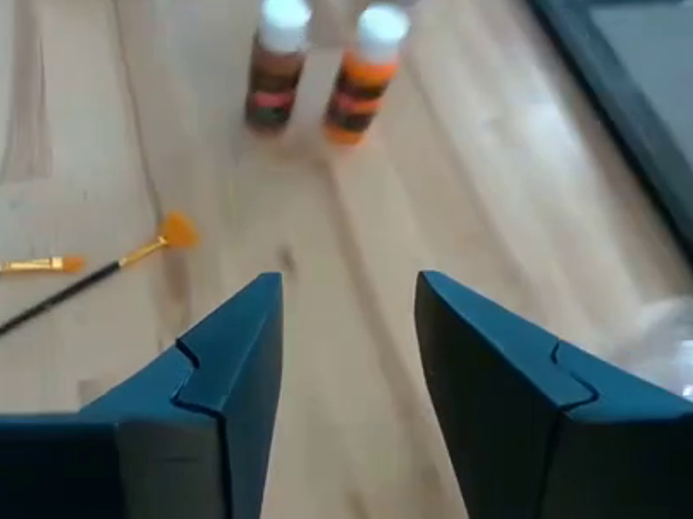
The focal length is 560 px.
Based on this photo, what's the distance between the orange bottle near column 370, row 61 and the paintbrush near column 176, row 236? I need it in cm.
about 15.6 cm
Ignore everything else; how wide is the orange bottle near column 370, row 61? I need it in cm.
about 3.1 cm
